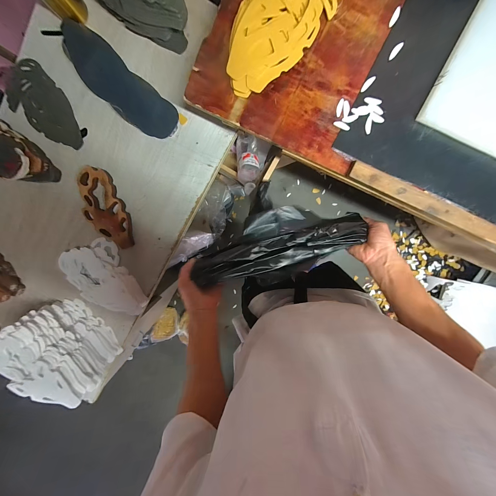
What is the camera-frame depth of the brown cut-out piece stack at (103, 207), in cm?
61.0
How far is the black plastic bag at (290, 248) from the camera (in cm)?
47.3
